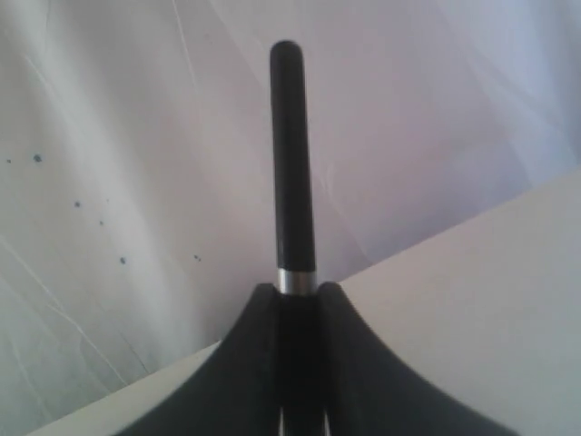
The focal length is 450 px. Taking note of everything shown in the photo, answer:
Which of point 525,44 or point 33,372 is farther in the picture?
point 33,372

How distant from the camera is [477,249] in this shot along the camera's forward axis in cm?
47.0

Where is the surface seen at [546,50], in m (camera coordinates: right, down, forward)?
(0.292, -0.169, 0.513)

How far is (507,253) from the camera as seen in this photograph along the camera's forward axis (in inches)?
17.29

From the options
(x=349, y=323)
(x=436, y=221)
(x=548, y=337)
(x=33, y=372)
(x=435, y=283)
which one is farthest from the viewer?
(x=33, y=372)

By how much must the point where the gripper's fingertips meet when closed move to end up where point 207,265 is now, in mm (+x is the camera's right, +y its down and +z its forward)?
(-121, 63, 527)

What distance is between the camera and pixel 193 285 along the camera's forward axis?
2.165 feet

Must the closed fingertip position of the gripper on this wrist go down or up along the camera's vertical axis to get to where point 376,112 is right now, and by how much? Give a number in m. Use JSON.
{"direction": "up", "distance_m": 0.140}

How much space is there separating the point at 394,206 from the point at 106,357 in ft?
1.67

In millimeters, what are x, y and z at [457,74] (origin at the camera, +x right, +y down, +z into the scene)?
(196, -145, 529)

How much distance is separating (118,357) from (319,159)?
45.4cm

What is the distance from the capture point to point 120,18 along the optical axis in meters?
0.54

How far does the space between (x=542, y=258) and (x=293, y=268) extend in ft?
1.25

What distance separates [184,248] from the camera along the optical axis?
64.1cm

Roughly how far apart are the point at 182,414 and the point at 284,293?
4.6 centimetres

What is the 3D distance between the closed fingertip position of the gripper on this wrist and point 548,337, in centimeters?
29.9

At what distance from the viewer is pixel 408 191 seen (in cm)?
58.4

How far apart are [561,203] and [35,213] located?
0.66 metres

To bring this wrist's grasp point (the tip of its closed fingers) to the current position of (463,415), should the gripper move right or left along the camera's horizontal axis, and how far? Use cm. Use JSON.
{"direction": "right", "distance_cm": 2.2}

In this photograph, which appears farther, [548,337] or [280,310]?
[548,337]

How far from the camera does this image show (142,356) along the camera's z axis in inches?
27.96

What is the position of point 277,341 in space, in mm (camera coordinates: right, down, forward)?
(-3, 33, 103)

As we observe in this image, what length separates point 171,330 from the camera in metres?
0.69

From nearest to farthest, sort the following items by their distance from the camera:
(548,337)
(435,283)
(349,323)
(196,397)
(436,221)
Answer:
(196,397)
(349,323)
(548,337)
(435,283)
(436,221)

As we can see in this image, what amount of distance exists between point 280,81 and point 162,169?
511 mm

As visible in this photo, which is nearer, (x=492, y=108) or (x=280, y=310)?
(x=280, y=310)

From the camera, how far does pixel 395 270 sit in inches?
20.15
